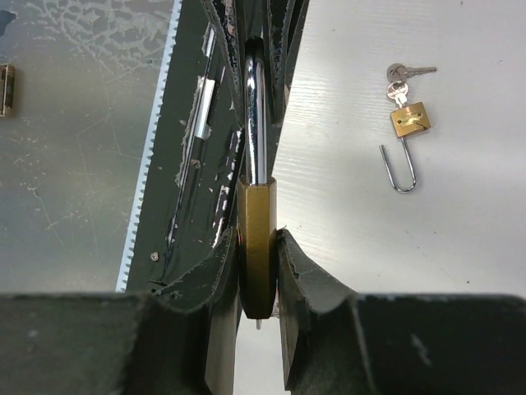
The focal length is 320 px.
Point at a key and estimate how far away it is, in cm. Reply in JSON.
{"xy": [397, 72], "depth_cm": 31.4}
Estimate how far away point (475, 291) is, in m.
0.292
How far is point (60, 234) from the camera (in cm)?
44.8
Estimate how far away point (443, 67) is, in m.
0.303
